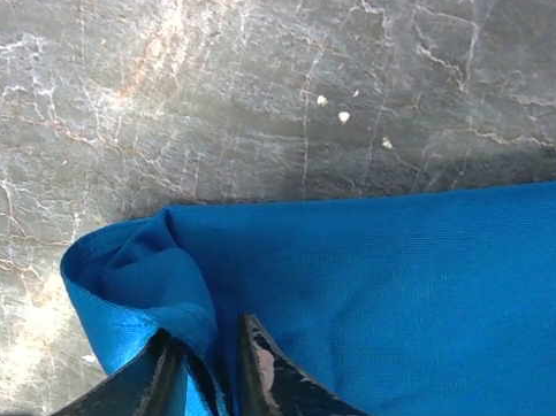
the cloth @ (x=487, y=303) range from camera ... 14.2 cm
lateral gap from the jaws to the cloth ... right: 8.0 cm
